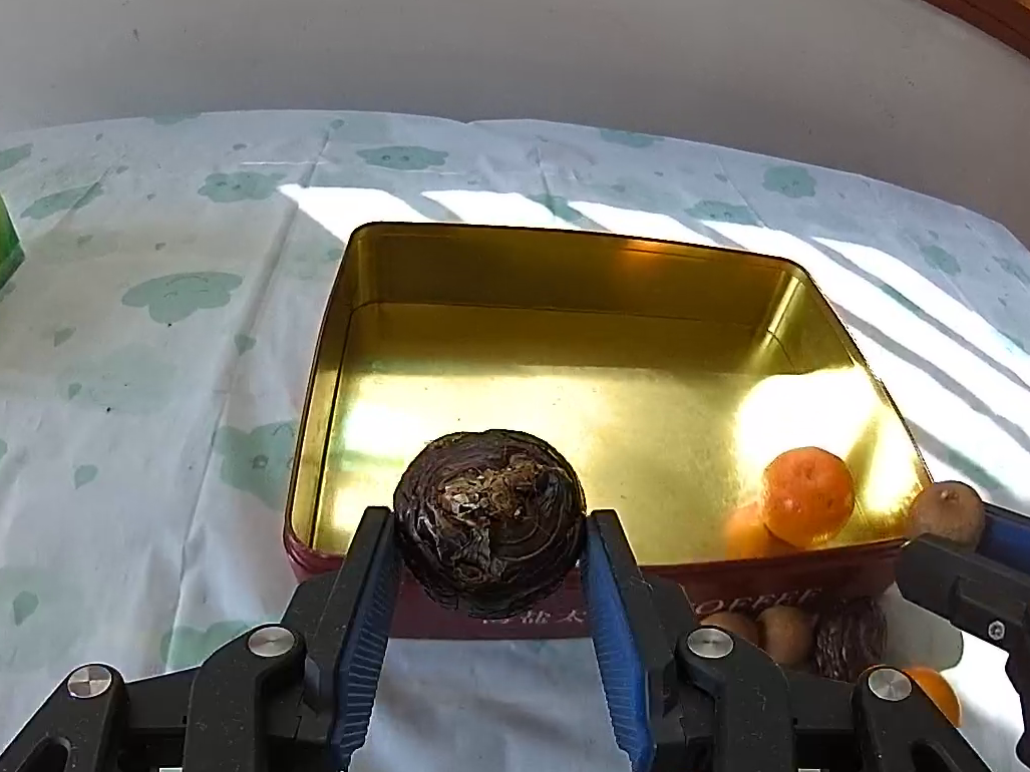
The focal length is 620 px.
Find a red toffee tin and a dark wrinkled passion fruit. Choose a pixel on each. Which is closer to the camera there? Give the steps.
Red toffee tin: at (383, 257), depth ≈ 29.2 cm
Dark wrinkled passion fruit: at (486, 522), depth ≈ 10.6 cm
Depths: 10.6 < 29.2
Answer: dark wrinkled passion fruit
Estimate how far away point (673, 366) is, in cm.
30.0
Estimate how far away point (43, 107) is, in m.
0.573
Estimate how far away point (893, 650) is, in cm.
19.0
